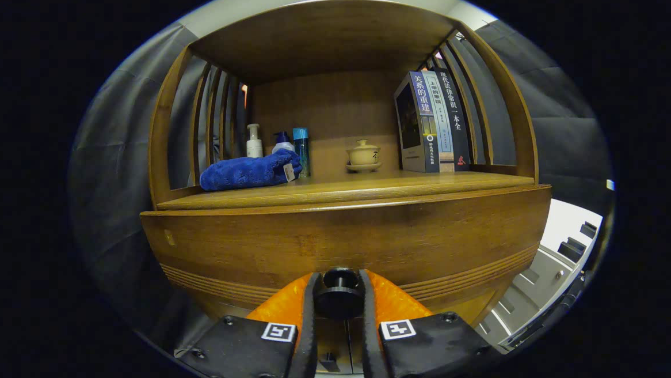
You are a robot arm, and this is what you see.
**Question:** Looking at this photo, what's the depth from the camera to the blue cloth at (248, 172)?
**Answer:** about 31.1 centimeters

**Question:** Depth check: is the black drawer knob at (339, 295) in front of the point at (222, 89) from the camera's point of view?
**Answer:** yes

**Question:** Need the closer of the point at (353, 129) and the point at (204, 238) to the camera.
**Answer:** the point at (204, 238)

